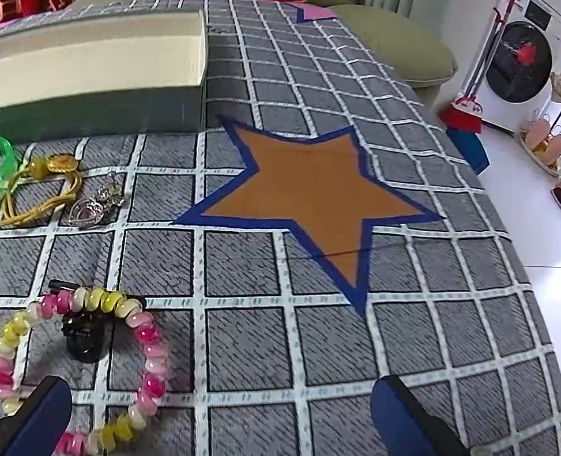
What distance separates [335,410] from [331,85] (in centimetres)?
28.5

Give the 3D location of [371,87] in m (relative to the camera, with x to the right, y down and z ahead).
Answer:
(0.095, -0.143, 0.333)

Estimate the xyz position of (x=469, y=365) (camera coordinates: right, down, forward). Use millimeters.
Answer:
(100, 65, 153)

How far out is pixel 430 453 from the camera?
0.219ft

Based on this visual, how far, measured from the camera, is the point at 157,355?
4.42 inches

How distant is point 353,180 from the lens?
0.730 ft

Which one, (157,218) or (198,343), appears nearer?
(198,343)

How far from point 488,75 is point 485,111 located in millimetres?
237

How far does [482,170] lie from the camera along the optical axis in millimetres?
1429

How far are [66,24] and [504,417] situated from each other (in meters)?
0.506

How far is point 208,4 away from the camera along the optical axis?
18.34 inches

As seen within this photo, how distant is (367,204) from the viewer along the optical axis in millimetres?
210

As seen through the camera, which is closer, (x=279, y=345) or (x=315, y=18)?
(x=279, y=345)

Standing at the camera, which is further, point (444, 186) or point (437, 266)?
point (444, 186)

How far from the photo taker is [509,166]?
5.254ft

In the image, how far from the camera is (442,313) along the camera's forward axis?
0.170m

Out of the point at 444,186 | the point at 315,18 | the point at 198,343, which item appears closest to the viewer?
the point at 198,343

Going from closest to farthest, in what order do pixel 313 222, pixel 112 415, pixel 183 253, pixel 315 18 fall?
1. pixel 112 415
2. pixel 183 253
3. pixel 313 222
4. pixel 315 18

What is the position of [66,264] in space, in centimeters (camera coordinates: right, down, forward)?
(-10.0, 1.5, 14.4)

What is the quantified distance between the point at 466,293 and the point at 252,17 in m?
0.444

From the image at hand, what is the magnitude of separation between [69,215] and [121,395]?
10.2 cm

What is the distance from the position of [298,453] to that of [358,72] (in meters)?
0.359

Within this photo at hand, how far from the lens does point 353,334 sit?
0.152 metres
